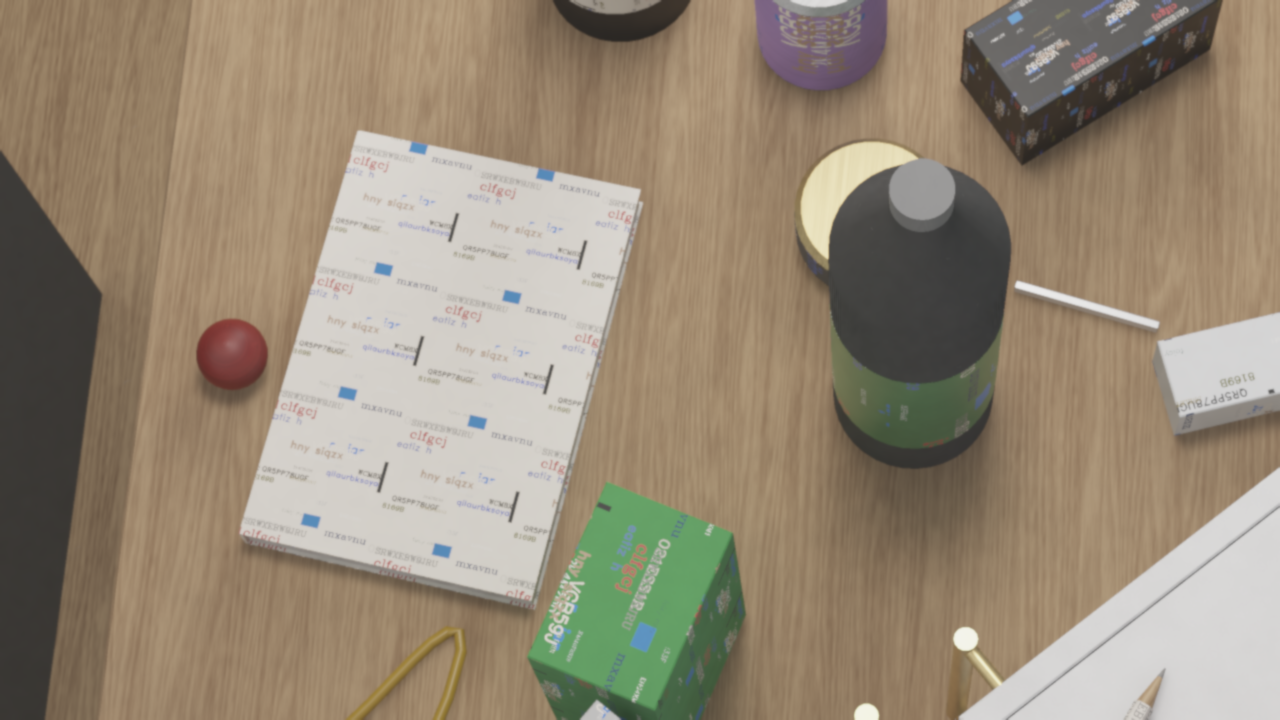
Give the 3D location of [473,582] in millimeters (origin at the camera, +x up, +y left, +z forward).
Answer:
(-120, 90, 1692)

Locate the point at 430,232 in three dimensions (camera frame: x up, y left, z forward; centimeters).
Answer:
(7.1, 11.7, 175.6)

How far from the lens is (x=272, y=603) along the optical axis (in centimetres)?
171.8

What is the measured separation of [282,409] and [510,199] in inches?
6.82

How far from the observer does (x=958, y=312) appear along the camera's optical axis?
149.0cm

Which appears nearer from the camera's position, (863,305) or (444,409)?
(863,305)

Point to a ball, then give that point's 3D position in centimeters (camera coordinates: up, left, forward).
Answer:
(231, 354), at (0.3, 22.4, 172.3)

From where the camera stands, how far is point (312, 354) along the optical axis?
173.9 centimetres

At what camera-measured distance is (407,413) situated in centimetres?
172.4

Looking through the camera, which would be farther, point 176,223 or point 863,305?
point 176,223

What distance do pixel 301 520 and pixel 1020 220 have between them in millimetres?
432

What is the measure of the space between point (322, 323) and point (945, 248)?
0.43 metres

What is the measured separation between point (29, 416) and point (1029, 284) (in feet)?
3.40

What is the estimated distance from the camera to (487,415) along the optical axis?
1721 millimetres

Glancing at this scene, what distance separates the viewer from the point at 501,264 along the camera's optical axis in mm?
1747

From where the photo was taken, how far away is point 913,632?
5.539ft

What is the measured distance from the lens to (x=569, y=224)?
5.747 feet

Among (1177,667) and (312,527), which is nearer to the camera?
(1177,667)
